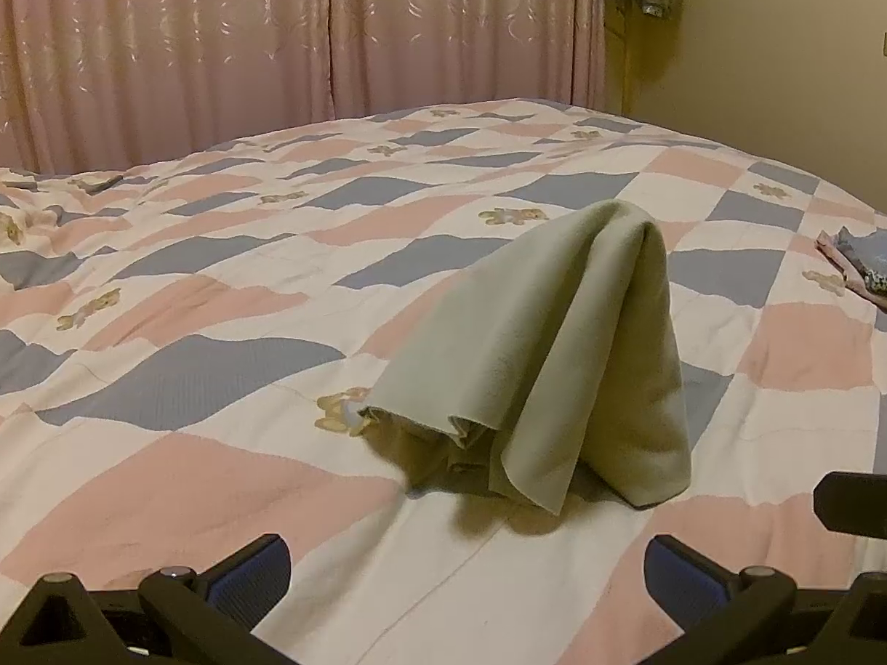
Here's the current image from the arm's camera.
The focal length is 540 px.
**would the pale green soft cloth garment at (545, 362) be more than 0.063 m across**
Yes

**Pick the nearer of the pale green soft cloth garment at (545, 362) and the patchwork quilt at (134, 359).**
The pale green soft cloth garment

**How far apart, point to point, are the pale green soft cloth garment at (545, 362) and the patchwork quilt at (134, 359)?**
31.9 cm

